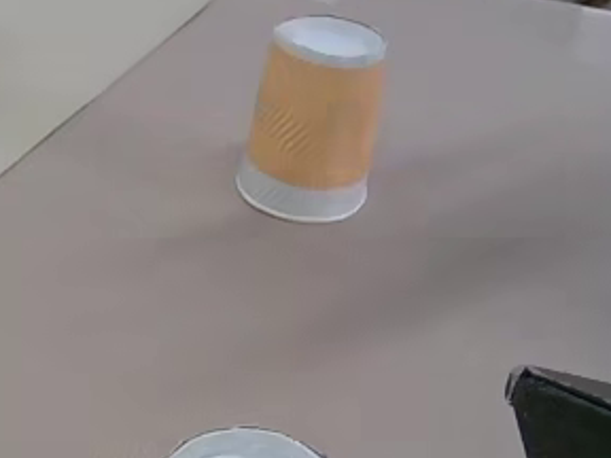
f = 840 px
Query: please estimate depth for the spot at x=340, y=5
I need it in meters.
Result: 0.708 m.
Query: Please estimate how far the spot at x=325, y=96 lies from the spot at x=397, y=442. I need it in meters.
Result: 0.171 m.
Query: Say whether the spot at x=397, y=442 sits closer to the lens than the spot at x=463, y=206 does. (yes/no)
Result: Yes.
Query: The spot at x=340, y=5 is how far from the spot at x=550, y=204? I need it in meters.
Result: 0.297 m.
